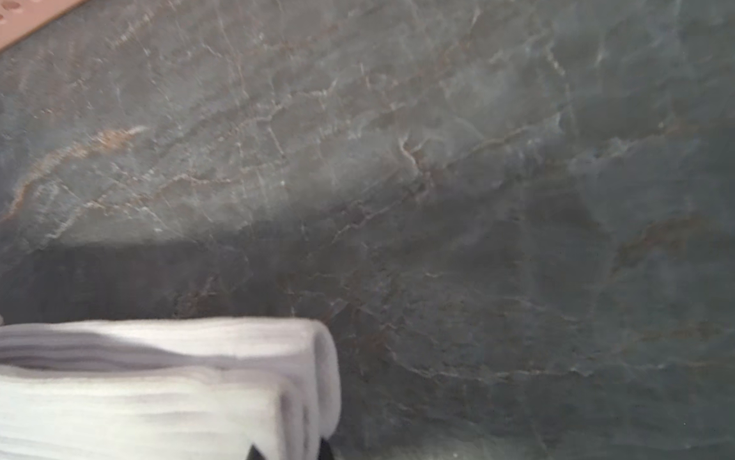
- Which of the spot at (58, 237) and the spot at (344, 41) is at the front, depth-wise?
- The spot at (344, 41)
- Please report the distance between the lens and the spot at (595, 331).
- 5.8in
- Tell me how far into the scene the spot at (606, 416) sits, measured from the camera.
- 5.7in
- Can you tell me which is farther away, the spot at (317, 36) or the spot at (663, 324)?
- The spot at (317, 36)
